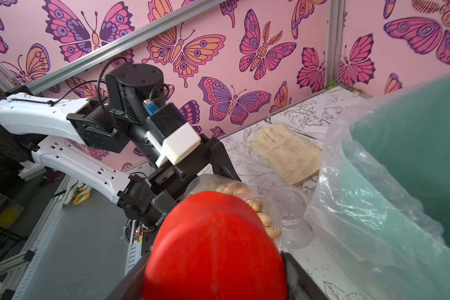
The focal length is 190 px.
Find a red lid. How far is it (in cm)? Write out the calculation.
Pixel: (215, 277)
Edge pixels: (149, 259), (281, 259)
Span in the image = 281 - 149 = 132 px
Real span ≈ 5.9 cm
Distance from the camera = focal length * real span / span in the image = 190 * 5.9 / 132 = 8.5 cm
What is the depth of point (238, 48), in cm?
62.7
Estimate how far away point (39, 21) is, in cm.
49.5
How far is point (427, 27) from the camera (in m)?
0.42
